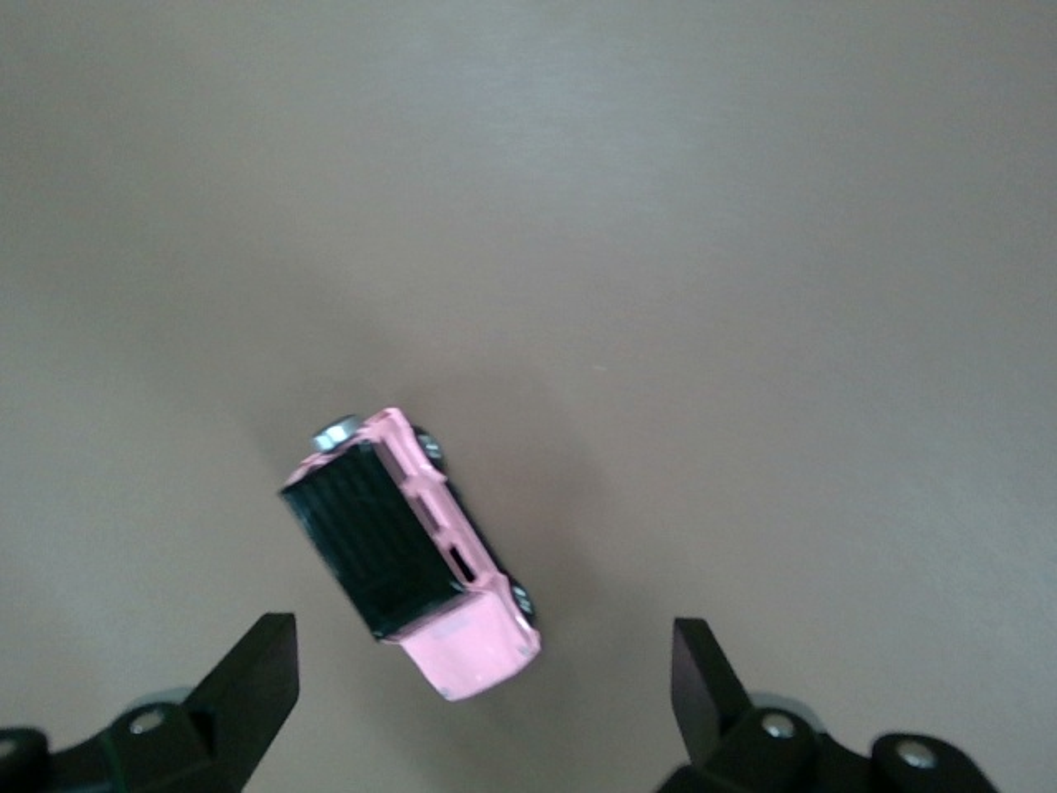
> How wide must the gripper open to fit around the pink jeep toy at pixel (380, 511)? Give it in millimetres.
~59 millimetres
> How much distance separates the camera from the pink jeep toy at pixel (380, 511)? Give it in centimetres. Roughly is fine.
~24 centimetres
